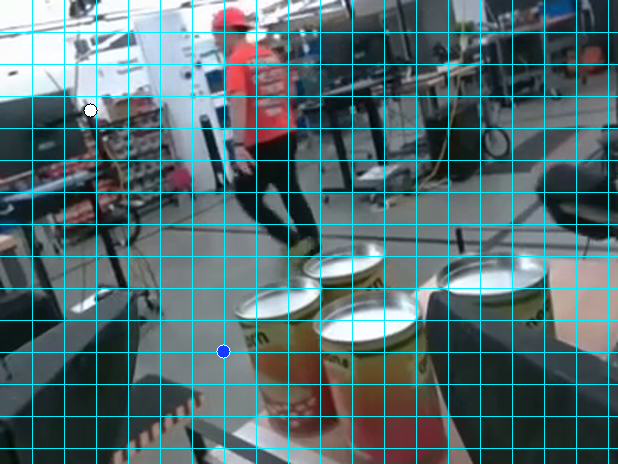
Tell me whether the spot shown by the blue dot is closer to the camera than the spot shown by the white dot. Yes
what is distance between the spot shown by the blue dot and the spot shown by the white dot 164 centimeters
